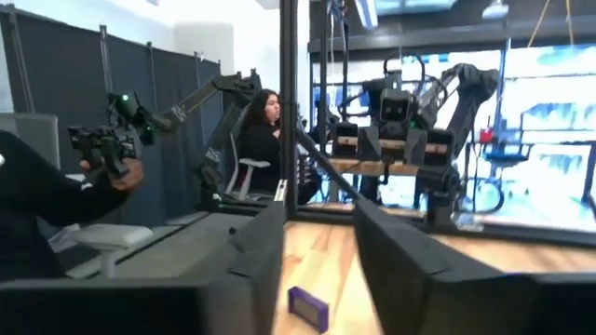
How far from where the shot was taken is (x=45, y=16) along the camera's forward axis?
7.067 ft

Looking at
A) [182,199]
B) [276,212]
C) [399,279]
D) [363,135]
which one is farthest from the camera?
[182,199]

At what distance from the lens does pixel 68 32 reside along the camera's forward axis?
2203mm

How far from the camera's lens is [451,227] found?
0.673 metres

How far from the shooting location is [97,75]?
2367mm

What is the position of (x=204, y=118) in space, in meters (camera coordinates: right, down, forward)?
(-1.091, -0.572, 3.552)

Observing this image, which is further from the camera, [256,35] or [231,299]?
[256,35]

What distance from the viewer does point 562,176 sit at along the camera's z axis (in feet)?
10.994

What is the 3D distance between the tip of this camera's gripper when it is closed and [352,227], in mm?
655

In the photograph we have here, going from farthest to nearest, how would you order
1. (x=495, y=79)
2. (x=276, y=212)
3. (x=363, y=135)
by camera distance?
(x=495, y=79) → (x=363, y=135) → (x=276, y=212)

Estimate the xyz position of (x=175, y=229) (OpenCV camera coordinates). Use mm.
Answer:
(-1167, 594, 2893)

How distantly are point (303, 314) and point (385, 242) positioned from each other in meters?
0.364

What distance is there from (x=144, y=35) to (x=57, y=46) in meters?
1.056

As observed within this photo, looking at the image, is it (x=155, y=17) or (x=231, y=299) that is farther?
(x=155, y=17)

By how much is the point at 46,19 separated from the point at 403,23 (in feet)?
11.274

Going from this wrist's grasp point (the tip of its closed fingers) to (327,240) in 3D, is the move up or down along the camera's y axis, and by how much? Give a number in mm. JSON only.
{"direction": "down", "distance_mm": 141}

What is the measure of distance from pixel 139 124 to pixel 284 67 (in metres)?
0.382

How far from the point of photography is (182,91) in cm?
316.5

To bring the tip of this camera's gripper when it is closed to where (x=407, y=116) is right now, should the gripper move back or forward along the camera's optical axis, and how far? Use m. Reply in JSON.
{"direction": "forward", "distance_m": 0.384}

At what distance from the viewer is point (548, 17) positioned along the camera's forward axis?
10.449 feet

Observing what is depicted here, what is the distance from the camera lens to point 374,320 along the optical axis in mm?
397

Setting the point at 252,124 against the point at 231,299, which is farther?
the point at 252,124

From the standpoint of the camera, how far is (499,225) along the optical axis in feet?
2.258

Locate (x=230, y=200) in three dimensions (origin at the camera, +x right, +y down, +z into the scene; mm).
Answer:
(-202, 100, 915)

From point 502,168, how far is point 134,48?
161.27 inches

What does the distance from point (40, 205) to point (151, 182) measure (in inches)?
91.24

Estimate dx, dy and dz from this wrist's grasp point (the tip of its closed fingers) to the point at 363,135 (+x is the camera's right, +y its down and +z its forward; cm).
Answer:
(9.6, -7.0, 37.8)
